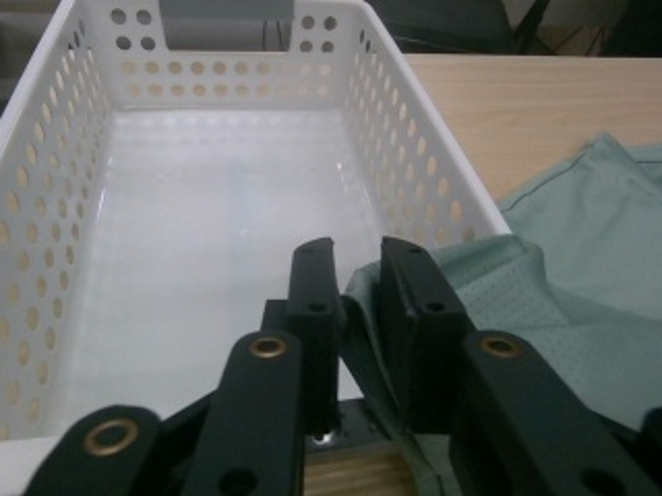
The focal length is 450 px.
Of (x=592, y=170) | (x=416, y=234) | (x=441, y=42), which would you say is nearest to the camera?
(x=416, y=234)

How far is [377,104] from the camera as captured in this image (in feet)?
0.843

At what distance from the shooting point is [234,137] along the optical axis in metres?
0.295

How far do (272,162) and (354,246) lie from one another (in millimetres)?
82

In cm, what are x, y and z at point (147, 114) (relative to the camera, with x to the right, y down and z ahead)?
(-12.5, -9.1, 29.9)

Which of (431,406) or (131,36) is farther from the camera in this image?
(131,36)

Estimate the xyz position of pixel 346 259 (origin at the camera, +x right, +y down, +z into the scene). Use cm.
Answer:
(0.8, 0.6, 24.0)

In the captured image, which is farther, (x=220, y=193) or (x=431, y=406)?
(x=220, y=193)

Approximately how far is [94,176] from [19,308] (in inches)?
4.23

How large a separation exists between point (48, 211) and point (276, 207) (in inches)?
4.49

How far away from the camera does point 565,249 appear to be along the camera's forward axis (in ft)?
0.869

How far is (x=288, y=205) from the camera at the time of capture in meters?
0.260

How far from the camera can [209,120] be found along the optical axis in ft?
0.995

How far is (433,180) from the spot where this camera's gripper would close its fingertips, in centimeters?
10.1

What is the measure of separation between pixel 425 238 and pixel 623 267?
136mm

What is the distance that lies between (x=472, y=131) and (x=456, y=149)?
0.164 m

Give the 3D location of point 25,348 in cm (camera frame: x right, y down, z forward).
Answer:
(-11.3, 3.7, 16.1)

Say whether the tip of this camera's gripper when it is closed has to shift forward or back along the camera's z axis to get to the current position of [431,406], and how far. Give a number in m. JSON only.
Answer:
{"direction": "back", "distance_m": 0.035}

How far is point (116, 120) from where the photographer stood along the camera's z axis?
0.952 feet

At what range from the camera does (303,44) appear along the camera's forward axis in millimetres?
298

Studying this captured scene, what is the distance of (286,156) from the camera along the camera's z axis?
0.289m

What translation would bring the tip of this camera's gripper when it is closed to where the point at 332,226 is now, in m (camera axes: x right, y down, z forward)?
(-0.005, -0.020, 0.140)

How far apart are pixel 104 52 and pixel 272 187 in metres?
0.133

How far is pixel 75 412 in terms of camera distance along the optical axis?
17.3cm

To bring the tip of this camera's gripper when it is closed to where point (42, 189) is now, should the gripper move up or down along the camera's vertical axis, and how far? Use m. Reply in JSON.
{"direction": "up", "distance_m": 0.033}

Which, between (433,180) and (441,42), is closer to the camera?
(433,180)

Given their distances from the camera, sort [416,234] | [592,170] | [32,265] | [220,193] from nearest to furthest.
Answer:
[32,265]
[416,234]
[220,193]
[592,170]
